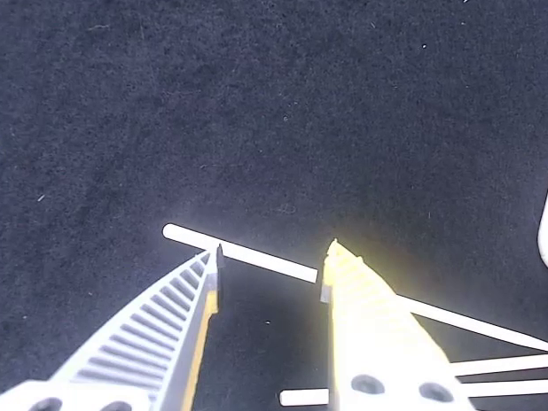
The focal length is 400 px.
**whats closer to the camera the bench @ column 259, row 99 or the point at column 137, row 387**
the point at column 137, row 387

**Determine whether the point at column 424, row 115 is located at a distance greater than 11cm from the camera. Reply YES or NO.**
YES

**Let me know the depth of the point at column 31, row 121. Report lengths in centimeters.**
~15cm

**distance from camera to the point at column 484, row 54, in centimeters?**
~21cm

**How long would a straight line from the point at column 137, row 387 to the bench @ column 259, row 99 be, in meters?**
~0.13m

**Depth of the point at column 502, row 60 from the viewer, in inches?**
~8in

